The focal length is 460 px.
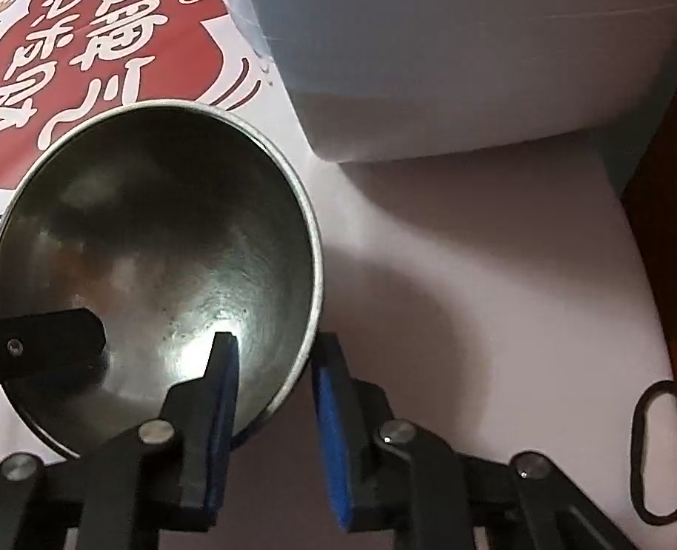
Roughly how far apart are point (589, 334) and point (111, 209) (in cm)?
17.6

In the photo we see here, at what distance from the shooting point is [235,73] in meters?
0.224

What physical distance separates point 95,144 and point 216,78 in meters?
0.115

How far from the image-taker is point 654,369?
5.37 inches

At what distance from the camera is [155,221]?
145 mm

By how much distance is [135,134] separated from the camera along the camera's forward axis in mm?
134

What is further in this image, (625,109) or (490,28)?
(625,109)

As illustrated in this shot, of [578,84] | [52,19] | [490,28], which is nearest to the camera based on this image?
[490,28]

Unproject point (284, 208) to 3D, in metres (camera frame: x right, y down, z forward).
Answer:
(-0.015, -0.019, 0.126)

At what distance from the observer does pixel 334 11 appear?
0.320ft

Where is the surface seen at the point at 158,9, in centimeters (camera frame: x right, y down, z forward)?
(-12.7, -19.3, 27.0)

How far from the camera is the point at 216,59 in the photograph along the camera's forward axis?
0.232 meters

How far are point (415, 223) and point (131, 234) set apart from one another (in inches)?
4.15

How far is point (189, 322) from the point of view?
14.6 centimetres

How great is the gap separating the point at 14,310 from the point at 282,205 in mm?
97

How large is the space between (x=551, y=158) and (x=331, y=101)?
105 mm

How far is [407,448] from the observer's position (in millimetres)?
80

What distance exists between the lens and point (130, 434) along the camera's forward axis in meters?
0.075

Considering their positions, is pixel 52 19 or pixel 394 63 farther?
pixel 52 19

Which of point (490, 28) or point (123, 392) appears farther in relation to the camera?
point (123, 392)

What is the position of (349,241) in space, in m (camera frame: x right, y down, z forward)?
(0.004, -0.013, 0.176)

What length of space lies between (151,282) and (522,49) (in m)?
0.141

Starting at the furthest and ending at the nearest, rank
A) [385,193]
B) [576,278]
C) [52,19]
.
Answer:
1. [52,19]
2. [385,193]
3. [576,278]
